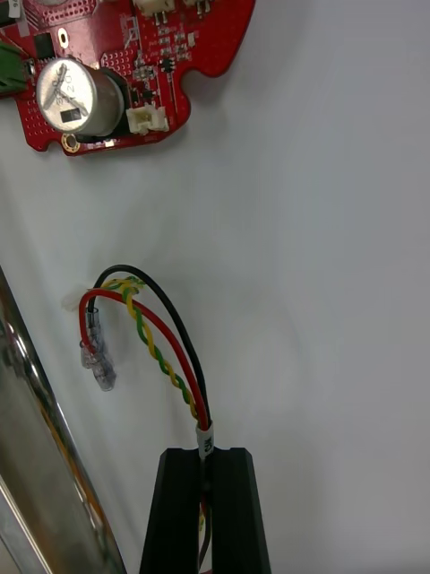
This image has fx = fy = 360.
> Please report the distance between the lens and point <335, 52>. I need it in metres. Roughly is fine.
0.09 metres
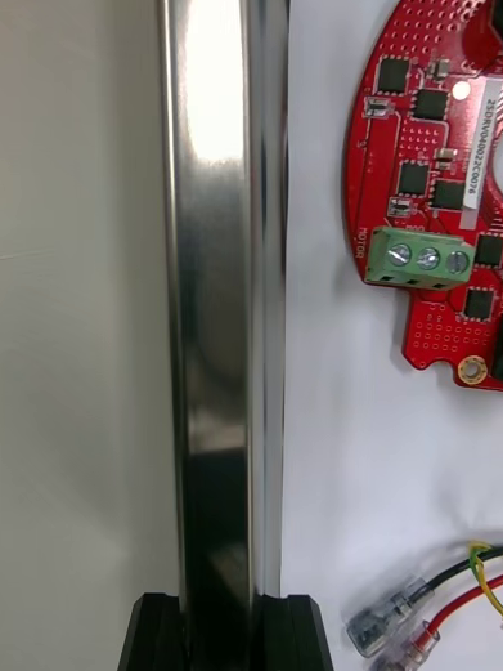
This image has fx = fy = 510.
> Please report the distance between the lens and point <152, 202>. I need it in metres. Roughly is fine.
0.10 metres
